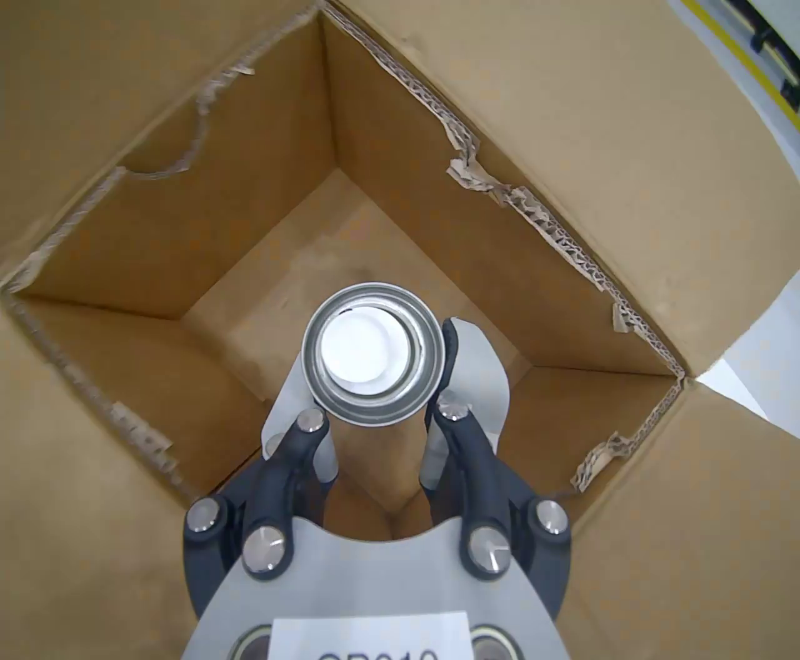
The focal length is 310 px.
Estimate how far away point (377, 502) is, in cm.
29.5
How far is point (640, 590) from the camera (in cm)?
13.3
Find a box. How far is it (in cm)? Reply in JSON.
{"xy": [351, 145], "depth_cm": 25.6}
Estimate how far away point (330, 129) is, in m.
0.25
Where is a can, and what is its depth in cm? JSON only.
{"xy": [373, 344], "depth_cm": 8.2}
